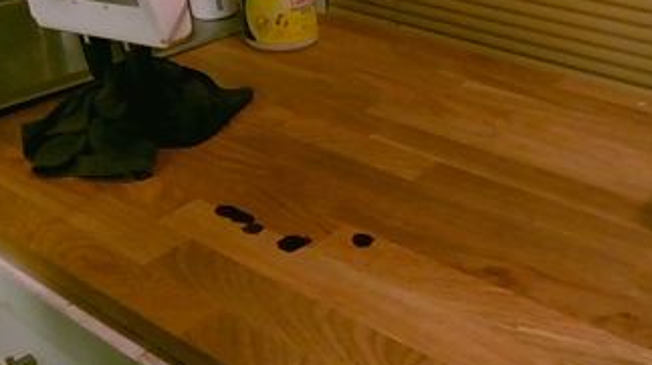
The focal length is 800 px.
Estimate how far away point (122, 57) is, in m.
0.823
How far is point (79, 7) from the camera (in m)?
0.808
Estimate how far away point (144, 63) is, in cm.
83.2
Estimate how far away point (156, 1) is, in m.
0.751
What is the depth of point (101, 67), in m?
0.848
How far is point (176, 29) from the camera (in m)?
0.775
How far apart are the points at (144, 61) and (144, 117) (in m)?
0.064
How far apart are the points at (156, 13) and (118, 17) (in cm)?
5.9
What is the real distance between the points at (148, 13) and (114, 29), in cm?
6.1
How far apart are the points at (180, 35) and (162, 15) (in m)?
0.030
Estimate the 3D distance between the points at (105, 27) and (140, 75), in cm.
5.9
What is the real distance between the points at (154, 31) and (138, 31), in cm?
2.4
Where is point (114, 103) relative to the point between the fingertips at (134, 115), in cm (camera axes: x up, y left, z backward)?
1.3, 2.0, 0.6
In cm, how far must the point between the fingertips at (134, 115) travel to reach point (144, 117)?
2.4
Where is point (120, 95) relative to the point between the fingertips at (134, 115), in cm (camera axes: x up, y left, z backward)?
2.2, 1.5, 0.1
